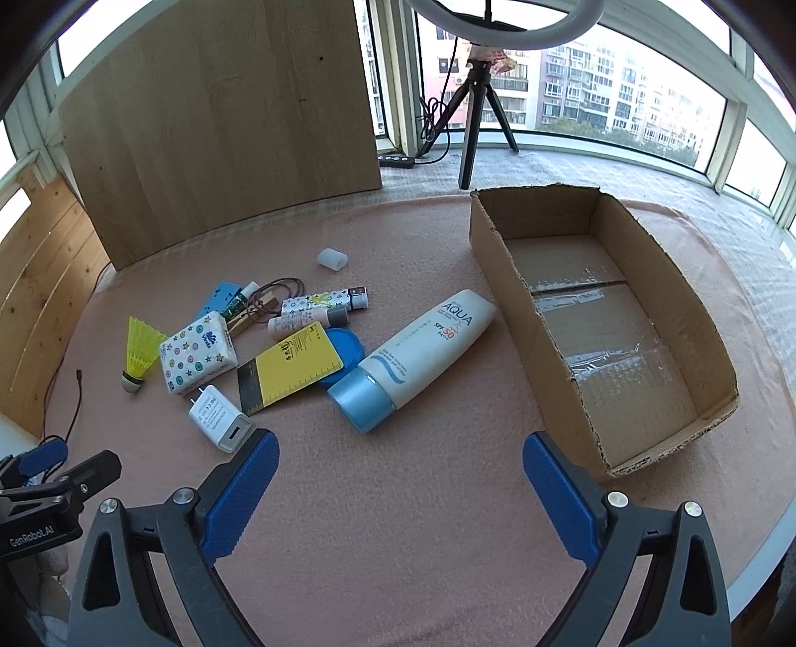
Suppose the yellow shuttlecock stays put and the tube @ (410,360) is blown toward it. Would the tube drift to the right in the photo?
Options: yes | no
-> no
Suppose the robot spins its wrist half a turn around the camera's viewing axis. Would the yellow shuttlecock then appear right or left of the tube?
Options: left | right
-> right
